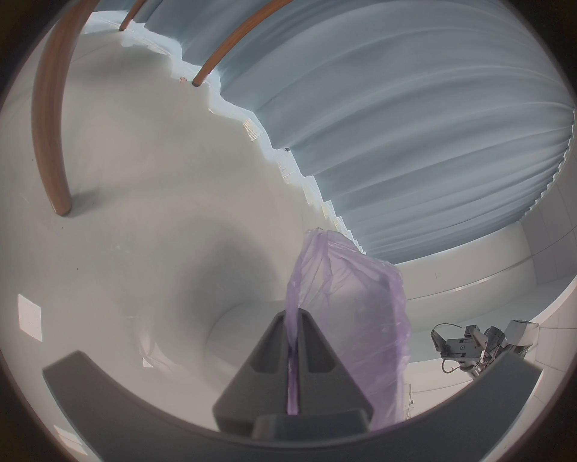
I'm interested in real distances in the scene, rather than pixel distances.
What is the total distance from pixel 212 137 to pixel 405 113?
593 millimetres

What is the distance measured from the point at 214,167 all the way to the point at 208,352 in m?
0.333

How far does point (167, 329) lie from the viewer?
15.0cm

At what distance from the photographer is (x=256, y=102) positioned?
1.292 feet

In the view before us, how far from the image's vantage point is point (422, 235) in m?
1.200

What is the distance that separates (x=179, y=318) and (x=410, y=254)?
2405 millimetres

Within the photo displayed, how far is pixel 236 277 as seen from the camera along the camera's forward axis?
273 mm

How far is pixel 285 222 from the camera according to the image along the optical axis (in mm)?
468

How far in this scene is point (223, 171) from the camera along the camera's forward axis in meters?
0.313

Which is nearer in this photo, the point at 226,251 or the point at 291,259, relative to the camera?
the point at 226,251

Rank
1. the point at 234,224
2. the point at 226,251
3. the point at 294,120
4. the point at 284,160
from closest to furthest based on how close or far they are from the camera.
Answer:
the point at 226,251
the point at 234,224
the point at 294,120
the point at 284,160

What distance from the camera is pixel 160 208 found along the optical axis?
0.617 feet

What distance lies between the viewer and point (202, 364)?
6.51 inches

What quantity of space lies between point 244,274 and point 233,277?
0.086 ft

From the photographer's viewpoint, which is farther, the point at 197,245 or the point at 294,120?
the point at 294,120

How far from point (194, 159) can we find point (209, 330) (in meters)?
0.302

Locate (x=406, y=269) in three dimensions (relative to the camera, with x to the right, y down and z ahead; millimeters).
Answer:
(1833, 594, 2043)

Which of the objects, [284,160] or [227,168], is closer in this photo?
[227,168]

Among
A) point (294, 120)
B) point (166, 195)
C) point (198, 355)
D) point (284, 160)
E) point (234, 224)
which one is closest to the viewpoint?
point (198, 355)

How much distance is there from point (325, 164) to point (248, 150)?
29.0cm

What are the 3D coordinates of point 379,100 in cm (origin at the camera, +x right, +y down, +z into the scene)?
(29.9, -43.1, 37.2)

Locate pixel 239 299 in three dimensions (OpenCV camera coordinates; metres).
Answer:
(-0.089, 0.124, 0.265)

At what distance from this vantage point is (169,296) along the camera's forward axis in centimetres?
16.9
